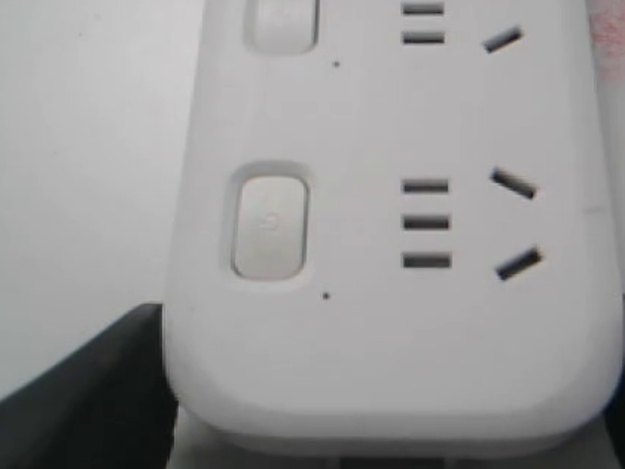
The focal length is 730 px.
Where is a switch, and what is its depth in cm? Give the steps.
Position in the image: (271, 222)
Edge pixels: (266, 280), (272, 176)
Size in the image = sqrt((272 - 266)^2 + (280 - 176)^2) = 104 px
Real size: about 1.6 cm
Depth = focal length * real size / size in the image = 730 * 1.6 / 104 = 11.2 cm
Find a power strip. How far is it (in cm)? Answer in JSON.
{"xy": [389, 163], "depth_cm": 11.2}
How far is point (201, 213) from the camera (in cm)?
11.0
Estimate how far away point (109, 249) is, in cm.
14.5
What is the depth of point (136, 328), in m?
0.108
